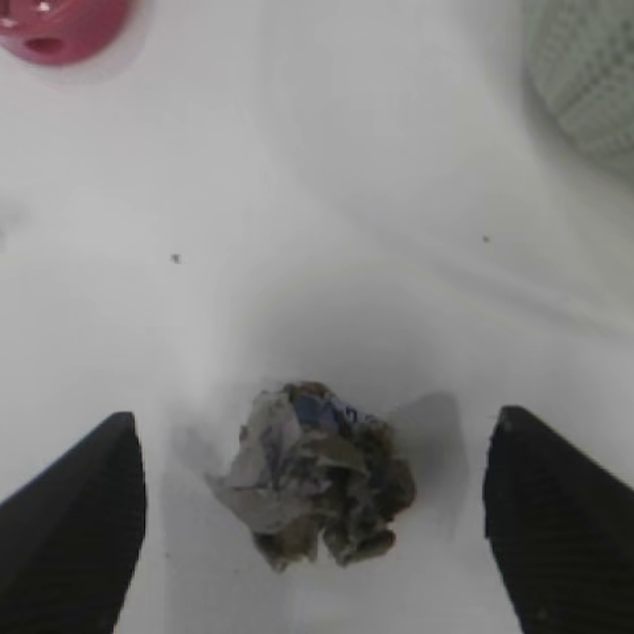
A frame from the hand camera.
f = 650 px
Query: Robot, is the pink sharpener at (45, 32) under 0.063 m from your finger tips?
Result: no
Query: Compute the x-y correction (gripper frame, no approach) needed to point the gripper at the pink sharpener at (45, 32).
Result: 0.052 m to the left; 0.066 m up
